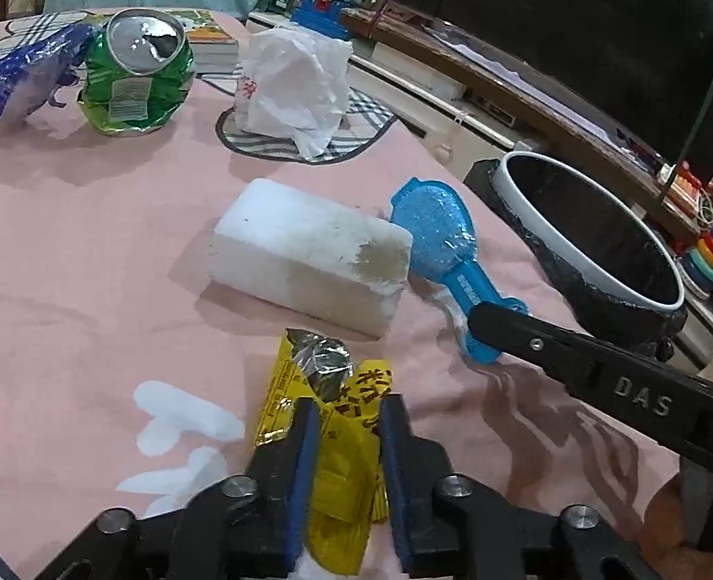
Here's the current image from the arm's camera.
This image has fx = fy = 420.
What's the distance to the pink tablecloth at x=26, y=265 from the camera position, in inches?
5.7
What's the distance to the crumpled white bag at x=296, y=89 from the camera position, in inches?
9.7
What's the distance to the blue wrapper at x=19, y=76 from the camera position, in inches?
6.4
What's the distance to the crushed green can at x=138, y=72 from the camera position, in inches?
7.4
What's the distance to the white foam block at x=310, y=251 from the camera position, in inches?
6.3
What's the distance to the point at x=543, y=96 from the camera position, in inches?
39.9
